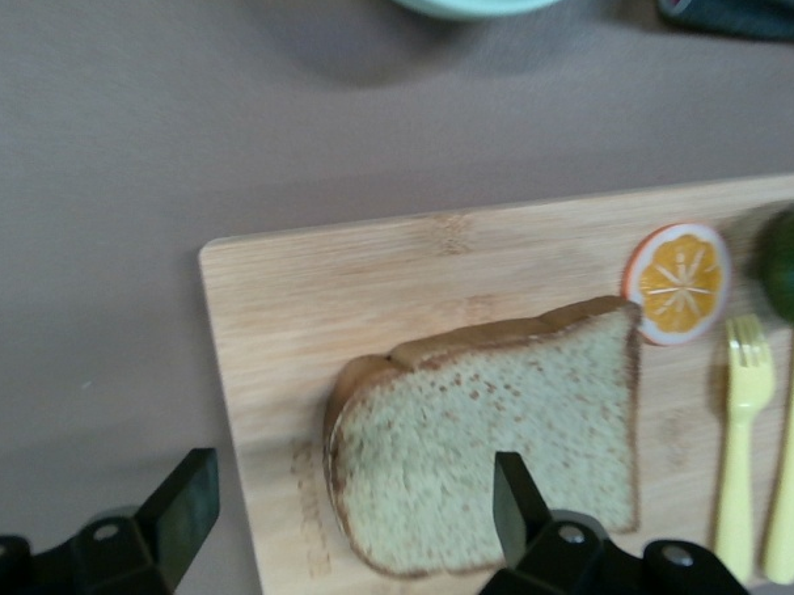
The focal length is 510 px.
whats the distance to the wooden cutting board @ (311, 294) from the gripper fingers
(Unit: m) No need to be exact.
0.07
